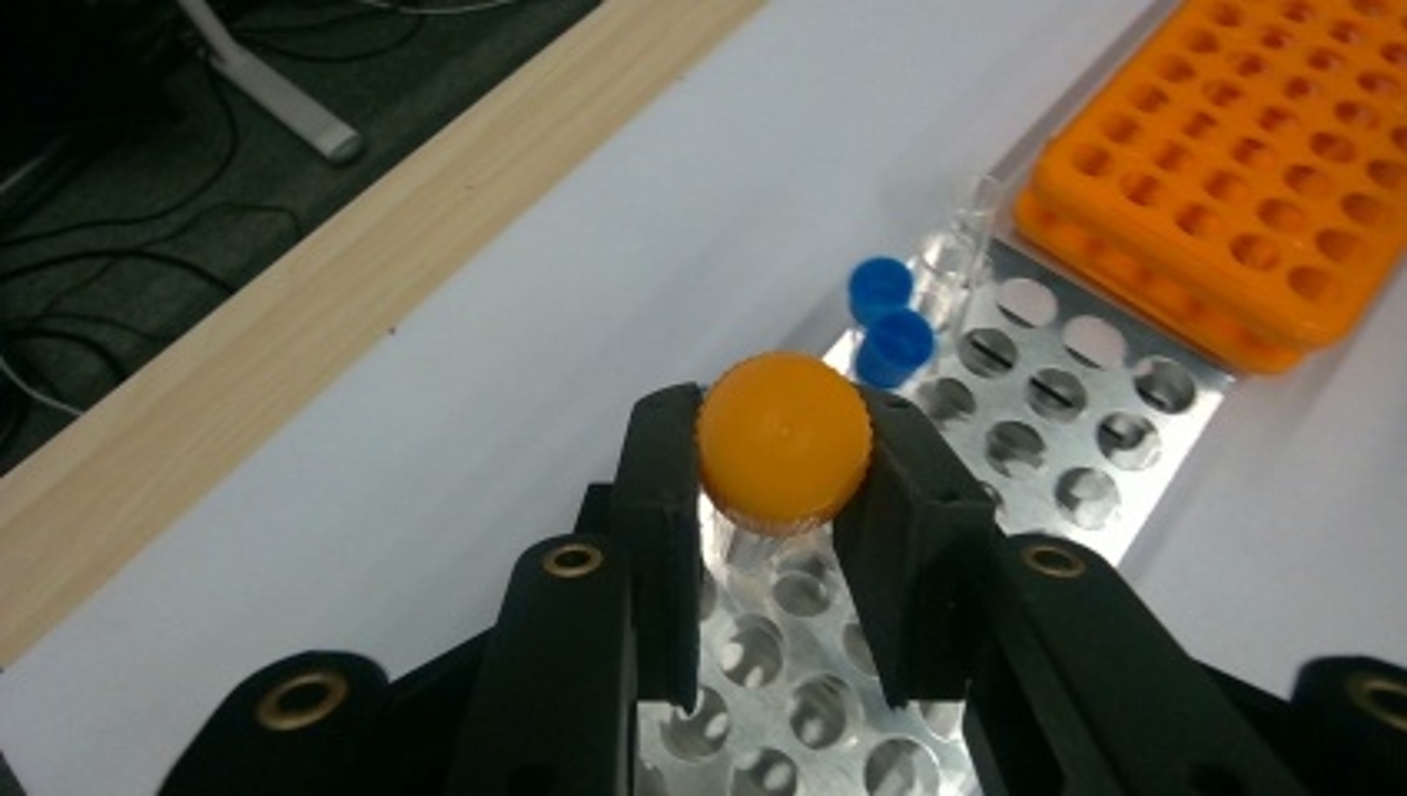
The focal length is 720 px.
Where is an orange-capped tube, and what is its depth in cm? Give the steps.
Location: (788, 449)
Endpoints: (784, 353), (784, 532)
Apparent size = 532 - 353 = 179 px
Real size: about 2.2 cm
Distance from the camera = focal length * real size / apparent size = 720 * 2.2 / 179 = 8.8 cm
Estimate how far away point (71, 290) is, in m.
1.21
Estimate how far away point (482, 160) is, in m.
0.40
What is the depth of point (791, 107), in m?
0.37
